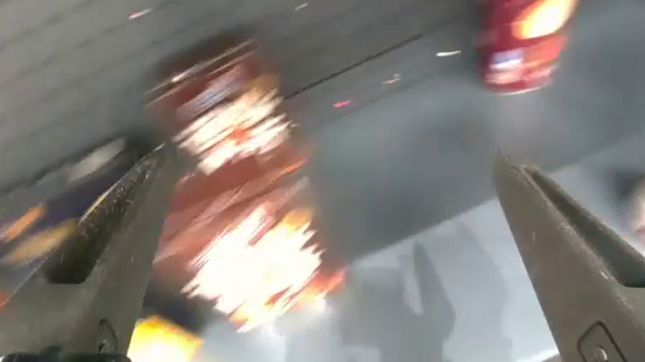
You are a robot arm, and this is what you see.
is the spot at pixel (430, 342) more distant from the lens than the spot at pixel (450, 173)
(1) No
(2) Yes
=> (1) No
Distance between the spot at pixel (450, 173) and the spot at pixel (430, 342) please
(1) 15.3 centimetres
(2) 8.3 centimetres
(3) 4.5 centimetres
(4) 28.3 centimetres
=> (1) 15.3 centimetres
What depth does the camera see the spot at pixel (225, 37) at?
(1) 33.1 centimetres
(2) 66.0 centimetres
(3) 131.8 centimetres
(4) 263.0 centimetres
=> (1) 33.1 centimetres
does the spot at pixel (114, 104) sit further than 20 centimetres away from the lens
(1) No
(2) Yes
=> (2) Yes
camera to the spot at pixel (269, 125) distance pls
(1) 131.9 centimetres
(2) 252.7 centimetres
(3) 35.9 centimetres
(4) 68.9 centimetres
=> (3) 35.9 centimetres
